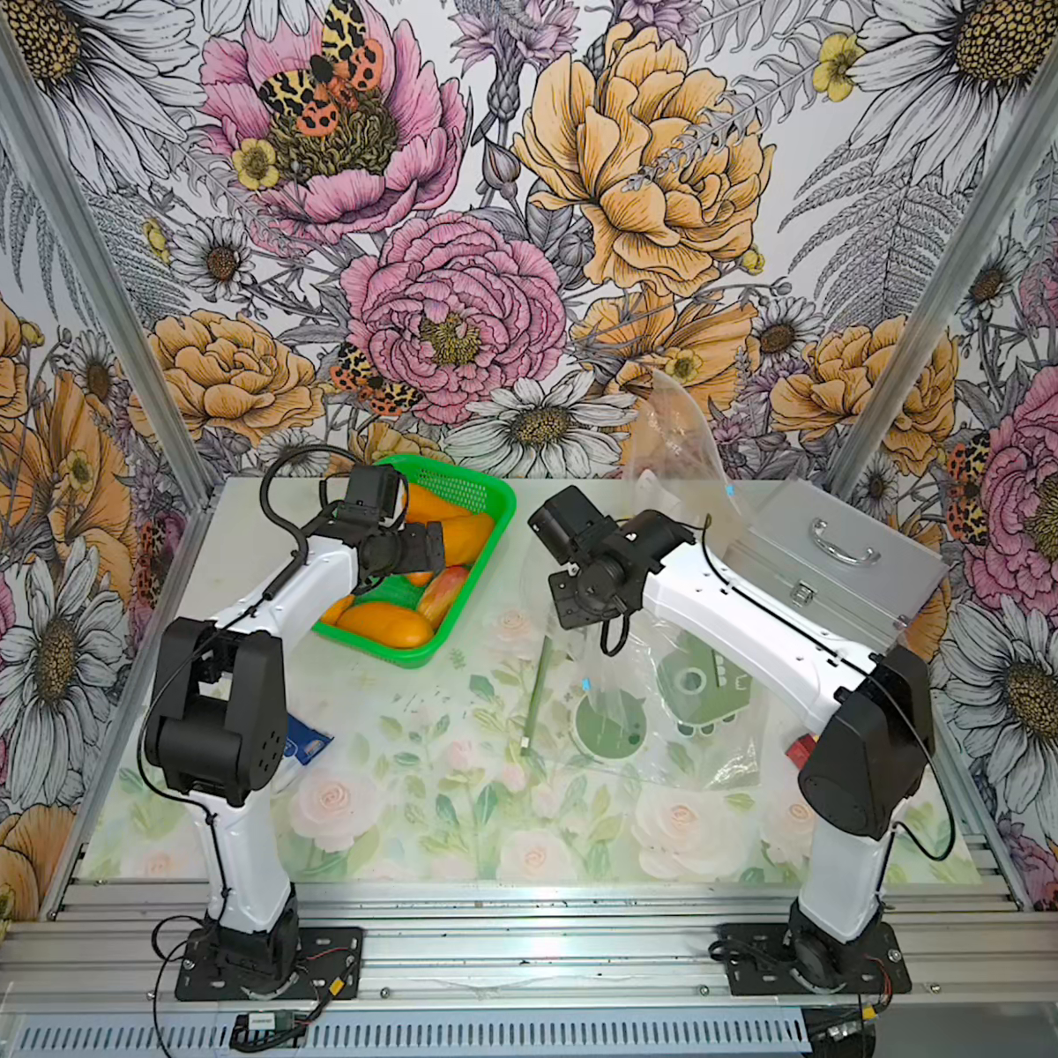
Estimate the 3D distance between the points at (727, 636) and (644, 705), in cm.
44.2
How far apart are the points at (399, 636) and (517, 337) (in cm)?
49.1
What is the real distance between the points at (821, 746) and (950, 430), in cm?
72.4
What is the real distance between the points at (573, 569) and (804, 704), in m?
0.320
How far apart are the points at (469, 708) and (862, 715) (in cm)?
58.6
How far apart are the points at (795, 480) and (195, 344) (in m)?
0.960
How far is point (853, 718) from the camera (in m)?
0.464
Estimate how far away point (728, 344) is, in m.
1.049
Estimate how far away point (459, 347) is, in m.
1.052
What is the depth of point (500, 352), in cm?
105.9
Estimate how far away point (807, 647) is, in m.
0.510
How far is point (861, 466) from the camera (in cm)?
121.2
